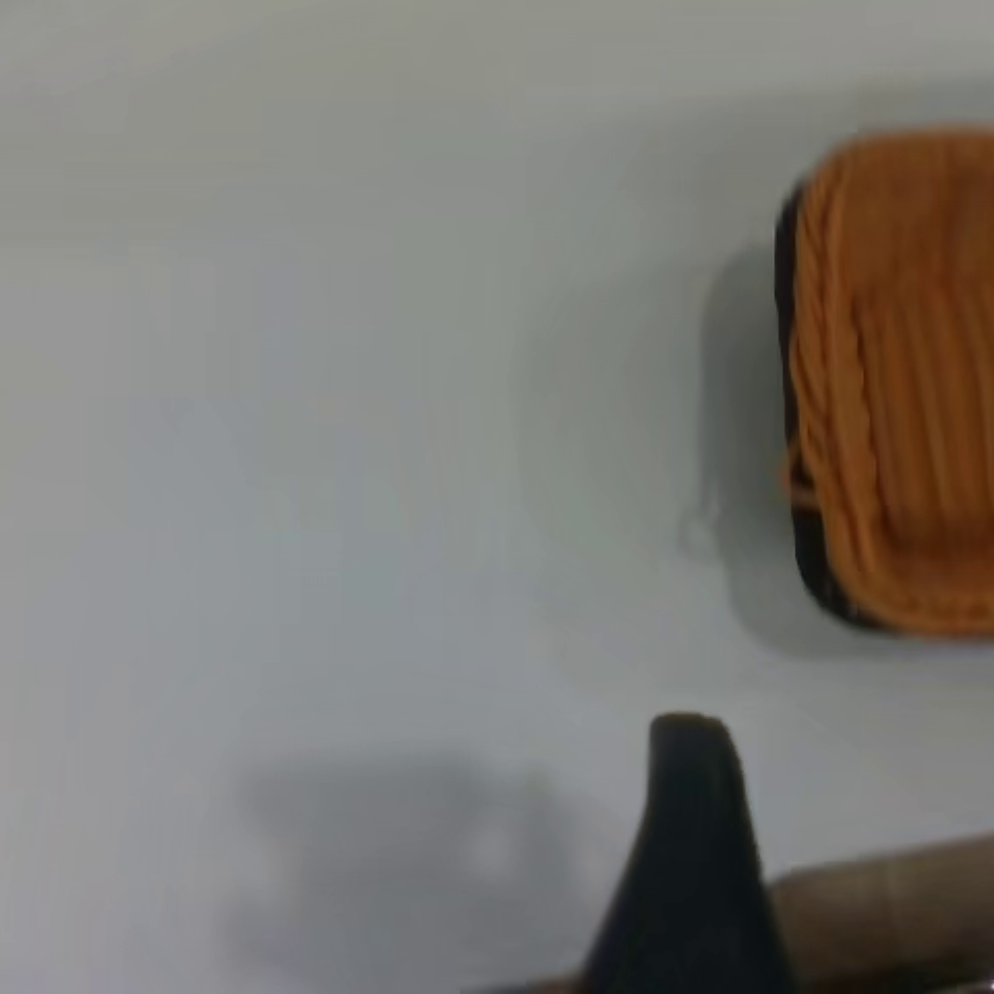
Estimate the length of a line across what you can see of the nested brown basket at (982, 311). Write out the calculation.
Actual size ~ 20.6 cm
Edges: (982, 129), (982, 636)
Size in the image = 636 - 129 = 507 px
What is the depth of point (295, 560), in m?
0.587
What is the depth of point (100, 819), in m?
0.550
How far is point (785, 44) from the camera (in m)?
0.677
